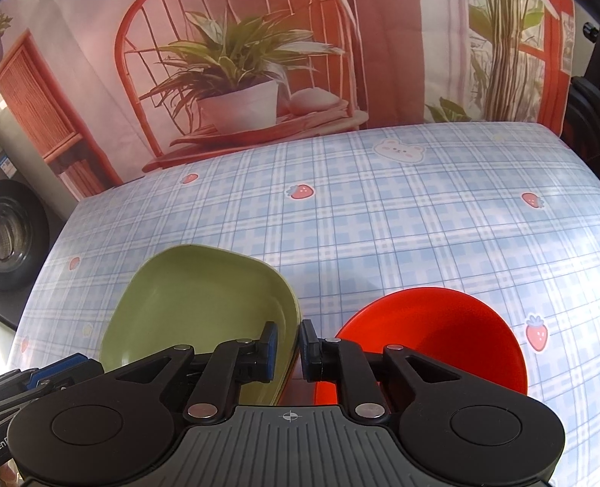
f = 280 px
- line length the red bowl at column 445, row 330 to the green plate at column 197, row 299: 157 mm
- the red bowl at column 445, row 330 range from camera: 155 mm
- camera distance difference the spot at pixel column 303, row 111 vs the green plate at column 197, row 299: 300 mm
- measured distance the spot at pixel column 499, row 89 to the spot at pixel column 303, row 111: 400 mm
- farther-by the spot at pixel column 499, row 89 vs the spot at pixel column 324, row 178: 71 mm
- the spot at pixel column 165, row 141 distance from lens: 496 mm
